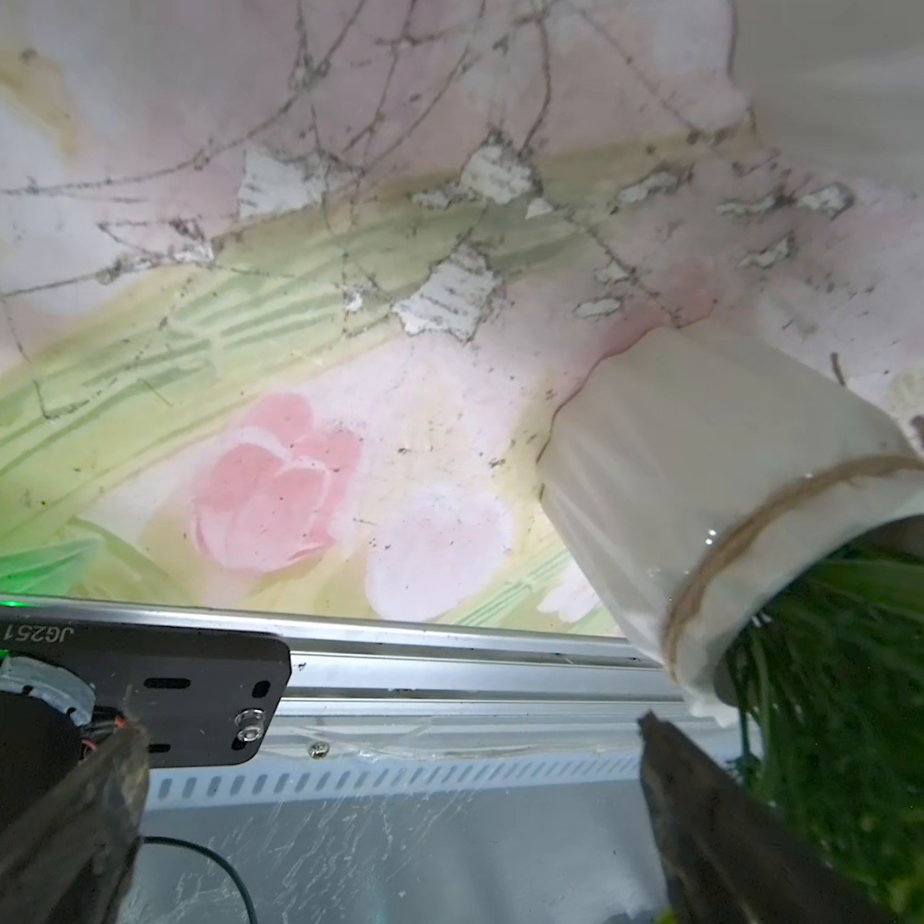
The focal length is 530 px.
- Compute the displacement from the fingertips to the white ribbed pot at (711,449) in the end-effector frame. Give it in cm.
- 8.0 cm to the right / 3.0 cm up / 5.8 cm forward
